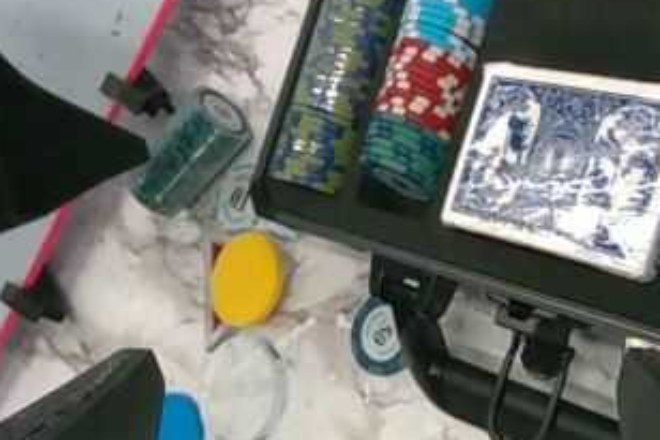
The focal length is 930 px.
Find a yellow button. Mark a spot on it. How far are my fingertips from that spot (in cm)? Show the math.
Where the fingertips would meet: at (392, 366), depth: about 14.9 cm
Yellow button: at (247, 269), depth: about 48.7 cm
Ahead = object depth - fingertip depth = 48.7 - 14.9 = 33.8 cm
Right of the fingertips: about -8.8 cm
Down from the fingertips: about -0.8 cm
Straight-line distance = sqrt(ahead^2 + right^2 + down^2) = sqrt(33.8^2 + (-8.8)^2 + (-0.8)^2) = 34.9 cm
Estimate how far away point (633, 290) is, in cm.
31.5
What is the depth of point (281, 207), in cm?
43.1
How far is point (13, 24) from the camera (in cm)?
54.1
